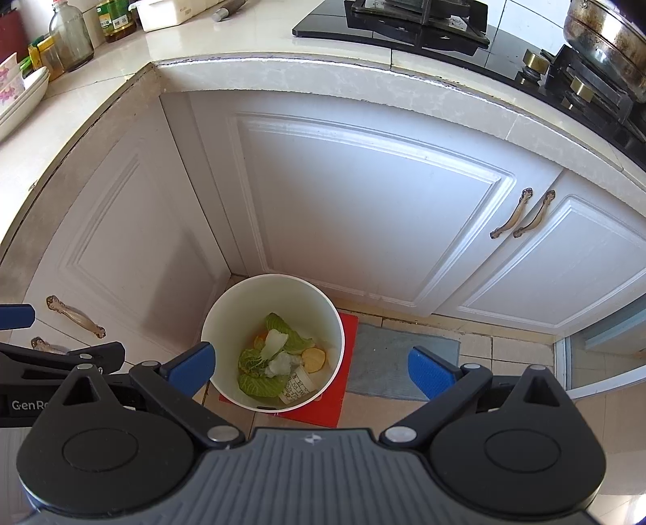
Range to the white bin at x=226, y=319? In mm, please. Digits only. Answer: 570
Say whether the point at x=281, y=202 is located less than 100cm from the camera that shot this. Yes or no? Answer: Yes.
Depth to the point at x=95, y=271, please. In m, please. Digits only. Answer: 0.358
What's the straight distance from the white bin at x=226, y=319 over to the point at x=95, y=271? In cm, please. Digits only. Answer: 27.6
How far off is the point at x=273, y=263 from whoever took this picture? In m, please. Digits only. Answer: 0.832
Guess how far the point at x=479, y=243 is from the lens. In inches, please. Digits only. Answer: 20.8
